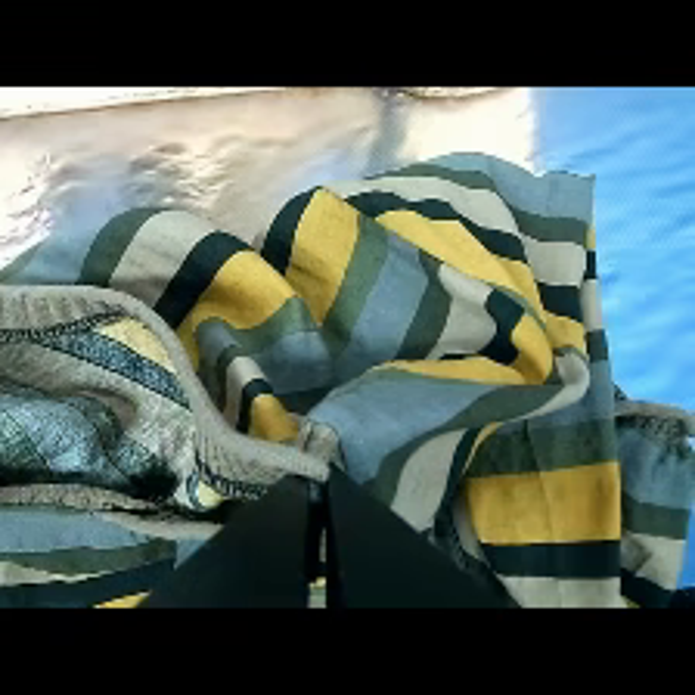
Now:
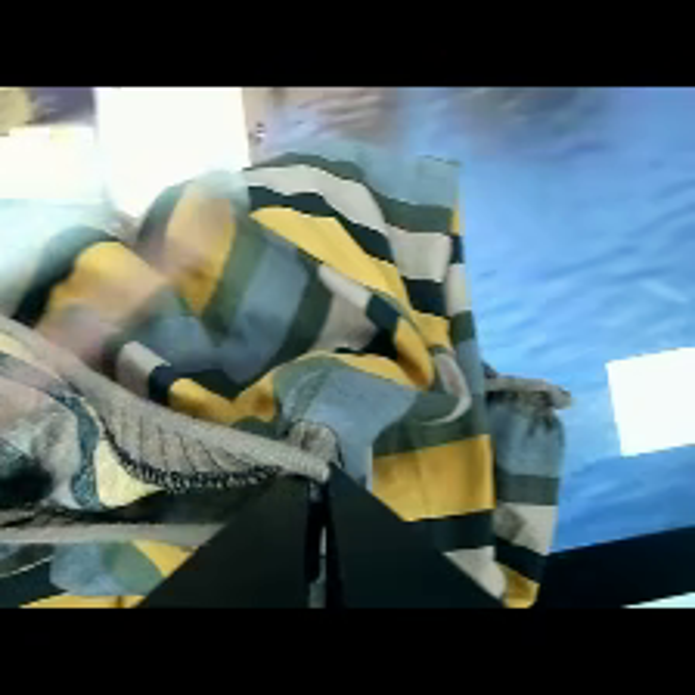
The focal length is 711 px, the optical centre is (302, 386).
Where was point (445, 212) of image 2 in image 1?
[579, 224]
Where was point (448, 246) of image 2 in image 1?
[582, 264]
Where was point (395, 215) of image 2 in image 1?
[528, 225]
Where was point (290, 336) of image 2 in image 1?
[416, 349]
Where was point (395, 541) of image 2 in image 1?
on the gripper
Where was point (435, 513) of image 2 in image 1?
[559, 538]
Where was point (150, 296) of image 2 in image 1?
[280, 303]
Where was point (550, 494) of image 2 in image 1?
[679, 527]
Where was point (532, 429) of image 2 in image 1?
[663, 458]
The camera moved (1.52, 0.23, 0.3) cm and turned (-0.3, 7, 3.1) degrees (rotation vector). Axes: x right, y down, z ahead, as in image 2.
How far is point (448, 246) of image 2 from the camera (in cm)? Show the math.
Match in image 1: (582, 264)
Lens distortion: small
Corrected for the turn = (582, 264) rotated by (0.3, -7, -3.1) degrees = (479, 253)
Disparity in x = 479 - 448 = 31 px
Pixels from centre = 479 - 302 = 177 px
Depth = (focal length * move right - pixels from centre * move ahead) / disparity = (711 * 1.52 - 177 * 0.3) / 31 = (1080.72 - 53.1) / 31 = 1027.62 / 31 = 33.1 cm
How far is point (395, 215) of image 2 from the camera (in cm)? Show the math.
Match in image 1: (528, 225)
Lens distortion: small
Corrected for the turn = (528, 225) rotated by (0.3, -7, -3.1) degrees = (427, 217)
Disparity in x = 427 - 395 = 32 px
Pixels from centre = 427 - 302 = 125 px
Depth = (focal length * move right - pixels from centre * move ahead) / disparity = (711 * 1.52 - 125 * 0.3) / 32 = (1080.72 - 37.5) / 32 = 1043.22 / 32 = 32.6 cm
